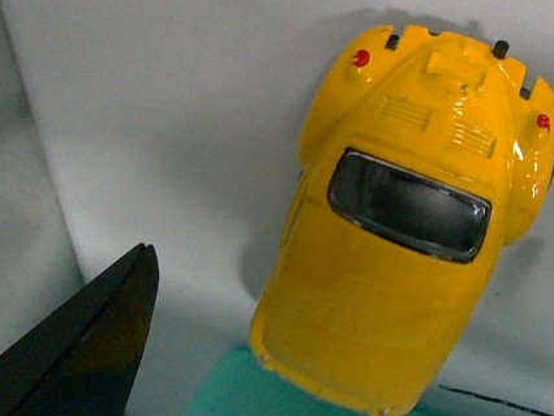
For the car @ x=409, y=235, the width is 3.6 cm.
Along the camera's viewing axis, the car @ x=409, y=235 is 8.4 cm out.
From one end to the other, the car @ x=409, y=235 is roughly 8.0 cm.
